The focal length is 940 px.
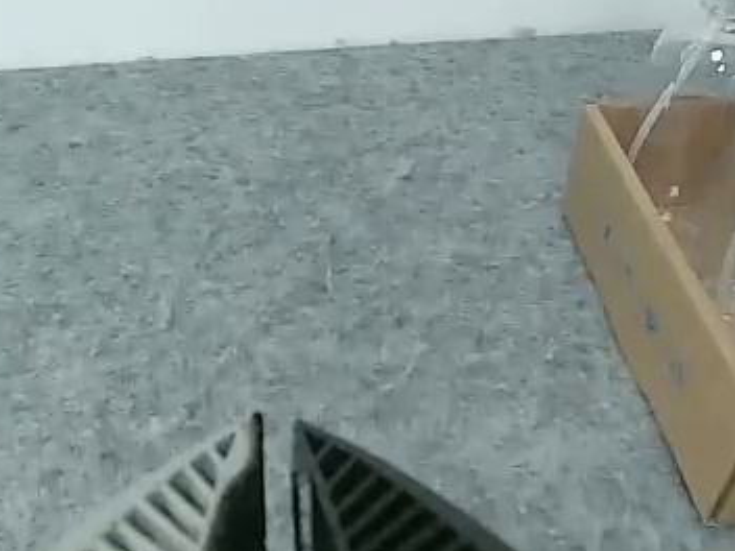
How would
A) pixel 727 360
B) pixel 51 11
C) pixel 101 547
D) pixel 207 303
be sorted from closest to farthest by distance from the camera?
pixel 101 547 → pixel 727 360 → pixel 207 303 → pixel 51 11

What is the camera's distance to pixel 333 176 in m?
0.477

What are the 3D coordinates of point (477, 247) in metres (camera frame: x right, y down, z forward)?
(0.051, -0.013, 0.436)

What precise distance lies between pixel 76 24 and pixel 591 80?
313mm

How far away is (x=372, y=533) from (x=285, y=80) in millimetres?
461

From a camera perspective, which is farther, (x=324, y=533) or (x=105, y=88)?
(x=105, y=88)

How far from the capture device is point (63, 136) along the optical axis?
49.6 cm

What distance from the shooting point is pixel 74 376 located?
37.3cm

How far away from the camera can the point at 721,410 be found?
0.299 meters

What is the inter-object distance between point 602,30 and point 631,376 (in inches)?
13.10

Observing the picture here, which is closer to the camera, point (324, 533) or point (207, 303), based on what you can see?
point (324, 533)

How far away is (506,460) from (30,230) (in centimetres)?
24.6

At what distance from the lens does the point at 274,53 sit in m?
0.568

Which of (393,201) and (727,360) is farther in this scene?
(393,201)

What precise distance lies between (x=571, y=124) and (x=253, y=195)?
18.3 cm

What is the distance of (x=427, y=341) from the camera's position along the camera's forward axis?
15.37 inches

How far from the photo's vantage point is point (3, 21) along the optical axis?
57.2 centimetres

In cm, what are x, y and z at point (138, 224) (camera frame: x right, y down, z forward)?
(-10.8, -2.4, 44.5)

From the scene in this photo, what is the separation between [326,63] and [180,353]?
9.50 inches

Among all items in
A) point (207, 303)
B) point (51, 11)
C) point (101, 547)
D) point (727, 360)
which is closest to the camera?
point (101, 547)

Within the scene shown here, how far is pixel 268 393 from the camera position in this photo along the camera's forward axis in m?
0.368

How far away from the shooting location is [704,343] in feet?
1.018

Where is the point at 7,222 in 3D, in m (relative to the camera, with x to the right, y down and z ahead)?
(-0.169, -0.025, 0.443)
